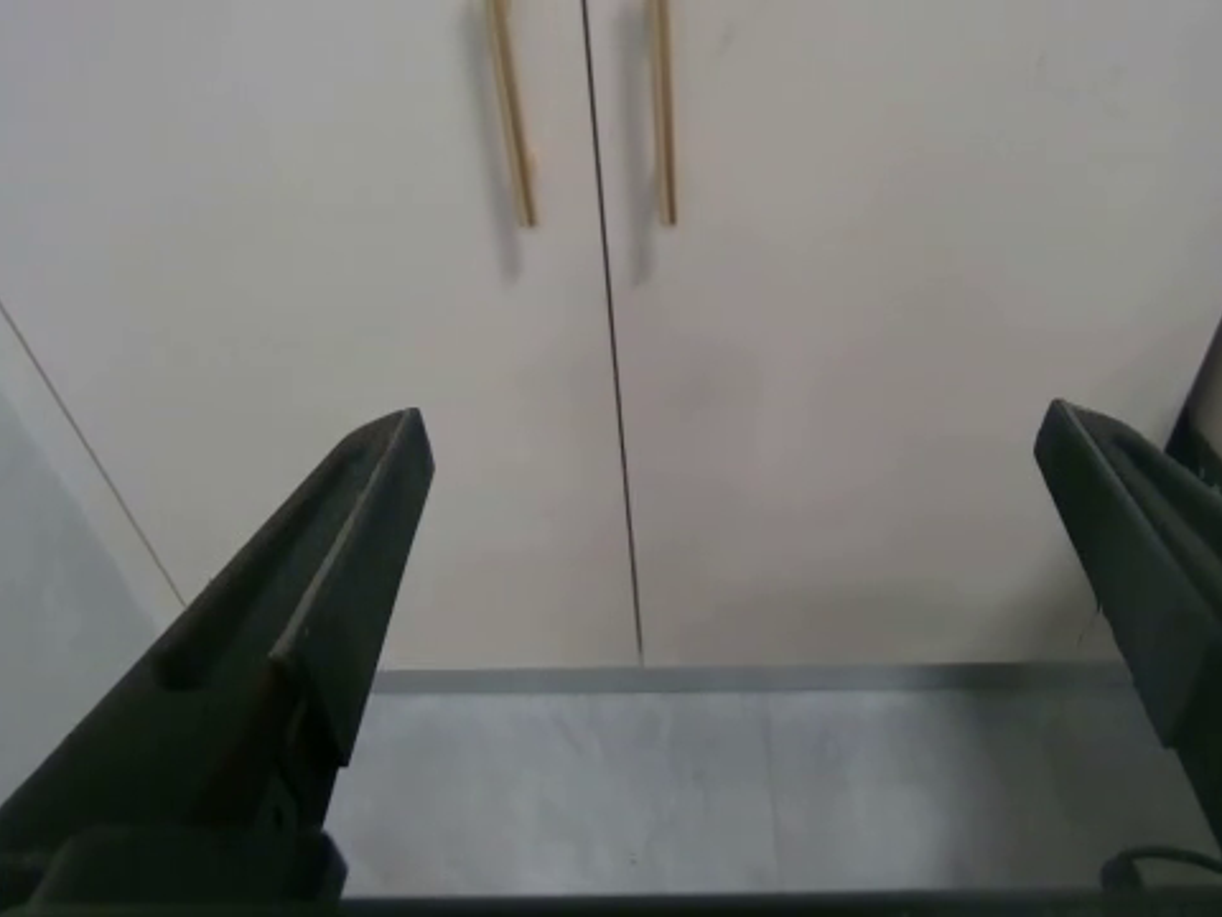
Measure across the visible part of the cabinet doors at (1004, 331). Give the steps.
True size ≈ 38.5 cm
Edges: (619, 331), (1213, 331)
Size in pixels = 1213 − 619 = 594 px
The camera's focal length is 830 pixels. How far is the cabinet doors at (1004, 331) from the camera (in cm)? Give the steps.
Depth = focal length × true size / size in pixels = 830 × 38.5 / 594 = 53.8 cm
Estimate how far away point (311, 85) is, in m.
0.429
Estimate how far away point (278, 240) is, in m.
0.483
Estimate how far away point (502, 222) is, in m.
0.478
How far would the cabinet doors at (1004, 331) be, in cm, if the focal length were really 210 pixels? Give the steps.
Depth = focal length × true size / size in pixels = 210 × 38.5 / 594 = 13.6 cm
